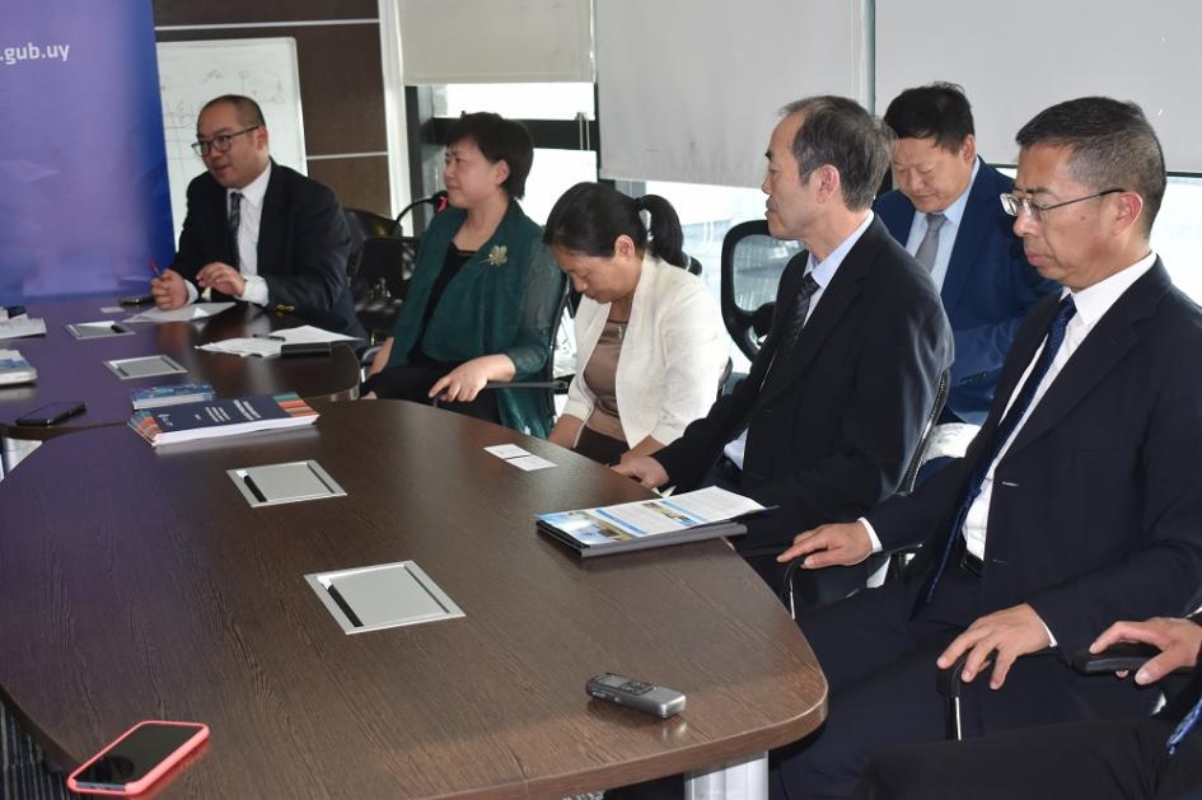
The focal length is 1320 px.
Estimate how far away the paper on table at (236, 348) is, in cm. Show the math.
Opposite edges: (198, 347), (282, 347)
True span: about 23.8 cm
Span in pixels = 282 - 198 = 84 px
Depth = focal length * true span / span in pixels = 1320 * 23.8 / 84 = 374.0 cm
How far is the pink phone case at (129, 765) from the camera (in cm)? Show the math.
Opposite edges: (67, 788), (208, 727)
True span: about 16.3 cm
Span in pixels = sqrt((208 - 67)^2 + (788 - 727)^2) = 154 px
Depth = focal length * true span / span in pixels = 1320 * 16.3 / 154 = 139.7 cm
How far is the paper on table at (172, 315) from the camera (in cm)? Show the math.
Opposite edges: (124, 320), (228, 309)
True span: about 34.4 cm
Span in pixels = sqrt((228 - 124)^2 + (320 - 309)^2) = 105 px
Depth = focal length * true span / span in pixels = 1320 * 34.4 / 105 = 432.5 cm
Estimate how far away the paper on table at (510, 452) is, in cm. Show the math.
Opposite edges: (484, 448), (530, 454)
True span: about 9.5 cm
Span in pixels = sqrt((530 - 484)^2 + (454 - 448)^2) = 46 px
Depth = focal length * true span / span in pixels = 1320 * 9.5 / 46 = 272.6 cm
